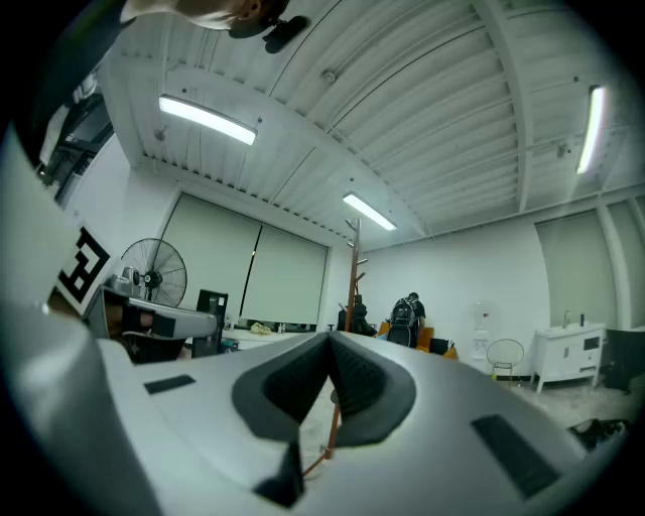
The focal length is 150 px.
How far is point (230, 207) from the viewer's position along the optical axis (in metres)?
2.56

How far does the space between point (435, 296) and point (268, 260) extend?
346.4cm

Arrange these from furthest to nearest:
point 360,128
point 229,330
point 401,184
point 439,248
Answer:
point 439,248
point 229,330
point 401,184
point 360,128

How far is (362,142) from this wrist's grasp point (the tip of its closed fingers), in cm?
199.7

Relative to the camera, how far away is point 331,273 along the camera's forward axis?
3.72m

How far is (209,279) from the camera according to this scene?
7.625ft

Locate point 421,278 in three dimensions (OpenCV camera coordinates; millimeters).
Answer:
(1975, 505, 2908)

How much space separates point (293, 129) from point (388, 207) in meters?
1.98

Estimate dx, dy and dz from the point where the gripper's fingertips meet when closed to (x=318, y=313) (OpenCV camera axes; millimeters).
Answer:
(-218, 1382, 3437)

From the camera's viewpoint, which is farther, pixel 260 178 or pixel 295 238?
pixel 295 238

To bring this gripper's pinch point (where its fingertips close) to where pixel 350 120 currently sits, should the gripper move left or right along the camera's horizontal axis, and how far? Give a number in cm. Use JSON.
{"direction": "right", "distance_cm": 23.5}

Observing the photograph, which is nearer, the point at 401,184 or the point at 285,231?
the point at 401,184

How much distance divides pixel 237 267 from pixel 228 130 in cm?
229.3

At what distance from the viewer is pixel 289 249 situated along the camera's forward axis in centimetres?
338.8

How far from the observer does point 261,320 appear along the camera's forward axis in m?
2.80

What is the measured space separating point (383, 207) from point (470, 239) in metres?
1.83

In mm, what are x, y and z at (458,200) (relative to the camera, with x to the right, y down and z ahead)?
(2156, -911, 1996)

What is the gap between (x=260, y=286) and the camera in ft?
9.42

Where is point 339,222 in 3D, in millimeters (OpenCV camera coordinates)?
(244, -733, 3369)

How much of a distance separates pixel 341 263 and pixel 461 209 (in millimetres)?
2932

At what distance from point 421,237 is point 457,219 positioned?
82.3 cm

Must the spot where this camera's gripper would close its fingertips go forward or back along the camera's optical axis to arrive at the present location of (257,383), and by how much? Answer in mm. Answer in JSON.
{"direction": "back", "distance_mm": 49}

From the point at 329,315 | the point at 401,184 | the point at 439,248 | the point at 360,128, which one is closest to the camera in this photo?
the point at 360,128

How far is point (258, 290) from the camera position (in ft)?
9.30

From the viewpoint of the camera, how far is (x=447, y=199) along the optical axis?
6.727 ft

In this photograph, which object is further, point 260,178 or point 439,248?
point 439,248

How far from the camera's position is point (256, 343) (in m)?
2.43
